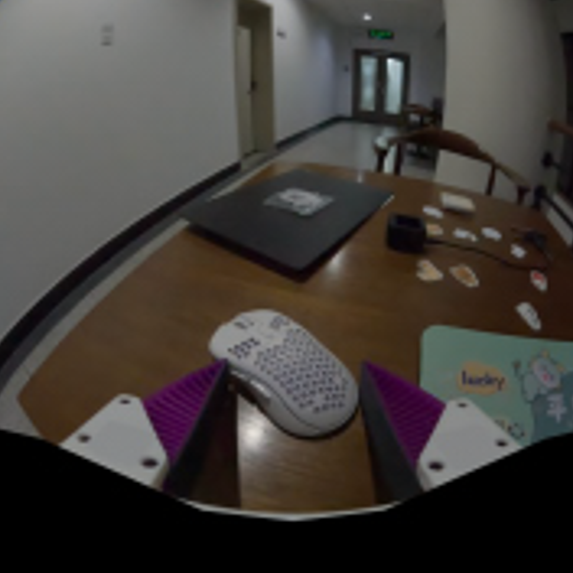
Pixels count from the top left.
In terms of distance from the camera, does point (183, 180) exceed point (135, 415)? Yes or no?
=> Yes
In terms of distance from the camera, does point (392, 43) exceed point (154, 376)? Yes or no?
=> Yes
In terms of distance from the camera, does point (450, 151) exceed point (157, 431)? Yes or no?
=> Yes
